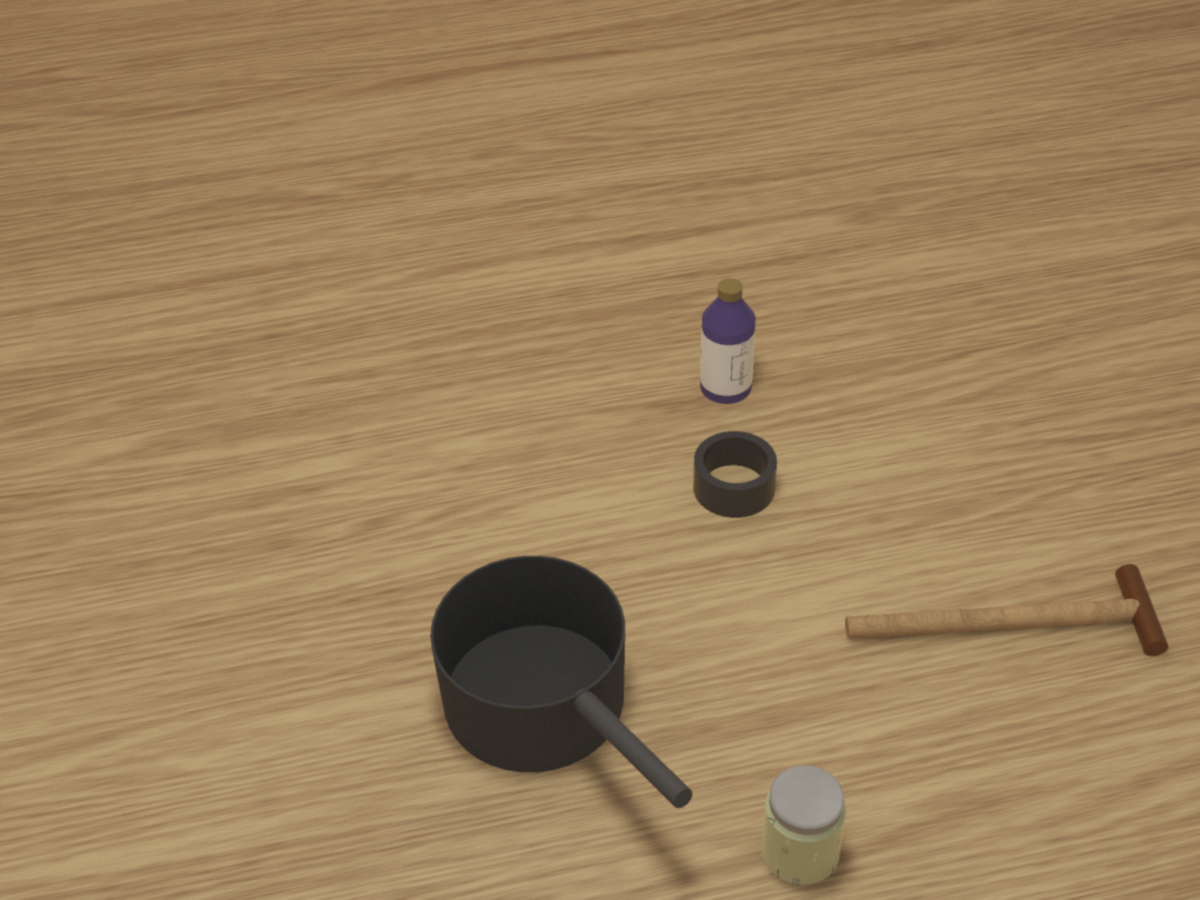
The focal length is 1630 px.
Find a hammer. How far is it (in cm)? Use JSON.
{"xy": [1028, 616], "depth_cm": 178.2}
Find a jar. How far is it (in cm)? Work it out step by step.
Position in the image: (803, 825)
Edge pixels: (794, 883), (812, 766)
Size in pixels = sqrt((812 - 794)^2 + (883 - 766)^2) = 118 px
Real size ≈ 11.8 cm
Distance from the camera = focal length * real size / size in pixels = 1630 * 11.8 / 118 = 163.0 cm
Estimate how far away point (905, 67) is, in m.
2.611
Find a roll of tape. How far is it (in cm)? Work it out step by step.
Position in the image: (734, 455)
Edge pixels: (693, 474), (775, 474)
Size in pixels = 775 - 693 = 82 px
Real size ≈ 9.6 cm
Distance from the camera = focal length * real size / size in pixels = 1630 * 9.6 / 82 = 190.8 cm
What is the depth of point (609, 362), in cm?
212.6
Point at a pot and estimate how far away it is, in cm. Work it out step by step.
Position in the image: (538, 659)
Edge pixels: (454, 735), (624, 670)
Size in pixels = sqrt((624 - 454)^2 + (735 - 670)^2) = 182 px
Real size ≈ 19.2 cm
Distance from the camera = focal length * real size / size in pixels = 1630 * 19.2 / 182 = 172.0 cm
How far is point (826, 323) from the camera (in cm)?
217.1
